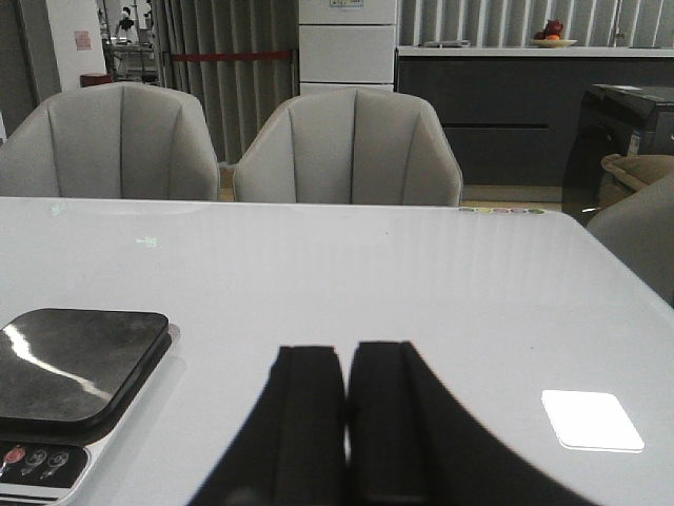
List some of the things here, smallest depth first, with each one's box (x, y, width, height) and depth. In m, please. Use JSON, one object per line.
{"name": "white square pad", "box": [542, 390, 103, 62], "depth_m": 0.401}
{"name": "beige upholstered chair", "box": [588, 173, 86, 131], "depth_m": 0.735}
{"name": "beige upholstered chair", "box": [234, 87, 228, 119], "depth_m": 1.180}
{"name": "beige upholstered chair", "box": [0, 83, 219, 117], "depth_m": 1.209}

